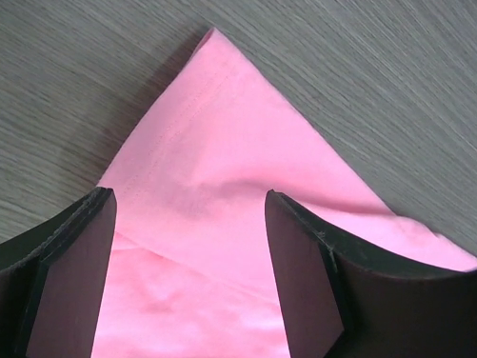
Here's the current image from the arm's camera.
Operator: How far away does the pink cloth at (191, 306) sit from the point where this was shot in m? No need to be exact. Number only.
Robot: 0.25
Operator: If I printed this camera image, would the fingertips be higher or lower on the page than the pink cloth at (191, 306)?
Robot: higher
